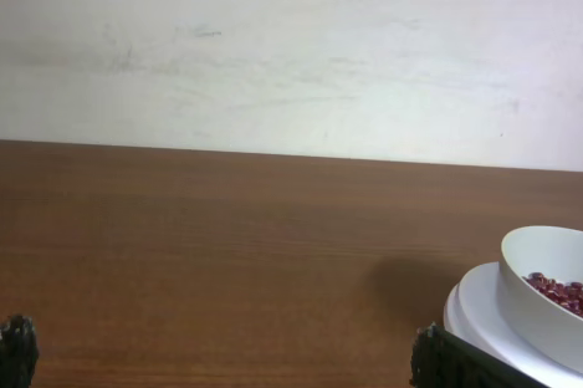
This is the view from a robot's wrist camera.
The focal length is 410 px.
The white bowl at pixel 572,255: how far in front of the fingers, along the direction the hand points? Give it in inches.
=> About 7.5 inches along the axis.
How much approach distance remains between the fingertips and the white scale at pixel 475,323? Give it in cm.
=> Close to 14.8 centimetres.
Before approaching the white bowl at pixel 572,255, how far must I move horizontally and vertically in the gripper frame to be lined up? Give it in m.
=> To line the gripper up with the white bowl at pixel 572,255 in its own frame, it should move 0.265 metres to the right and 0.101 metres down.
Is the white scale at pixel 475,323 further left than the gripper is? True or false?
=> False
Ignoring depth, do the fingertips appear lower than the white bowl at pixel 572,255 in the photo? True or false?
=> True.
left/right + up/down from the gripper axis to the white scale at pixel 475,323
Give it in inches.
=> Aligning the claw with the white scale at pixel 475,323 in the gripper's frame takes 6.9 inches to the right and 5.2 inches down.
